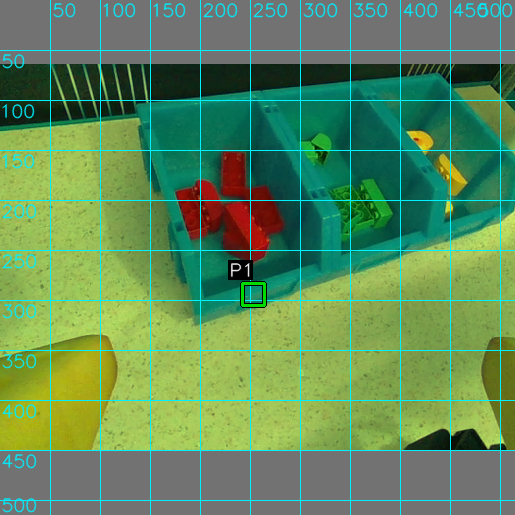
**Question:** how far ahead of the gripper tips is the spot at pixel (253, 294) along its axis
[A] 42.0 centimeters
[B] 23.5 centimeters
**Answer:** B

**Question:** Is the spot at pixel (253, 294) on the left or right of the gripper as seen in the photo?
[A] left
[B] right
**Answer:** A

